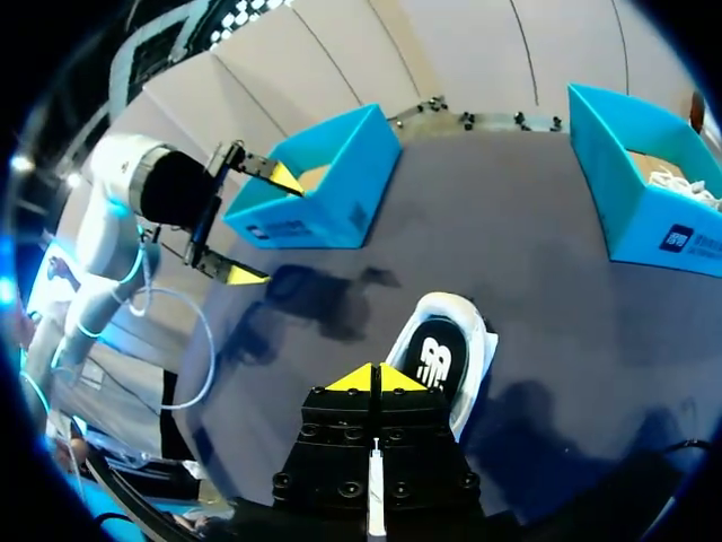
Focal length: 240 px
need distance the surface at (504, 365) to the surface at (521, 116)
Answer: 2.138 meters
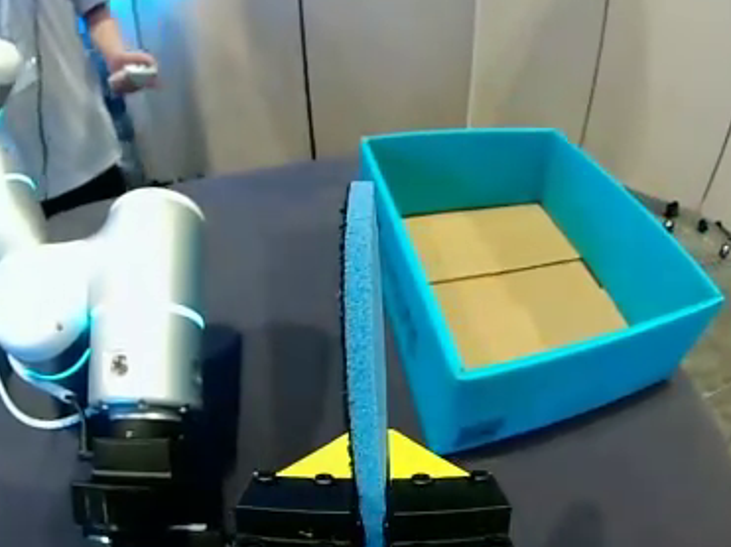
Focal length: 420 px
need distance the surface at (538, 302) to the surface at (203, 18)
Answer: 1.658 meters
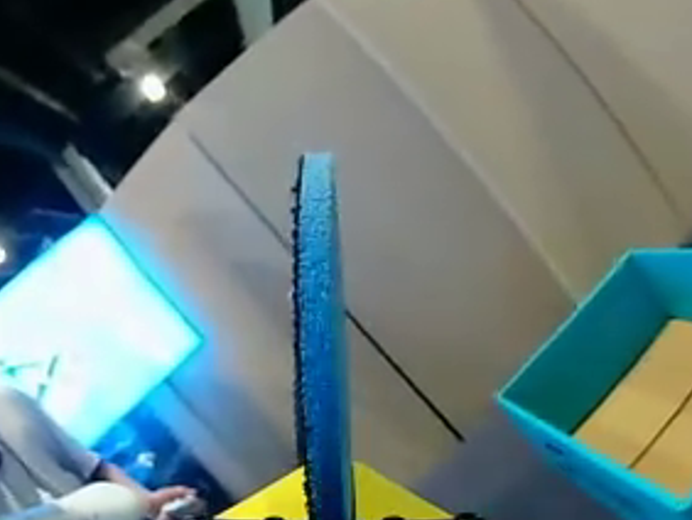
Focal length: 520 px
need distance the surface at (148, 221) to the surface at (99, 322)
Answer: 0.446 meters
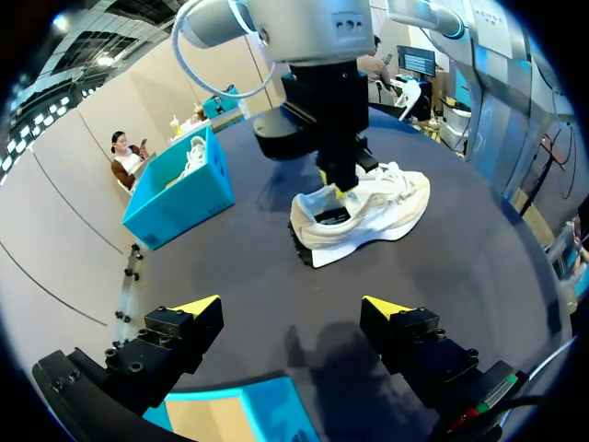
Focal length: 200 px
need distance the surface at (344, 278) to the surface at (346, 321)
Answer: 0.073 meters
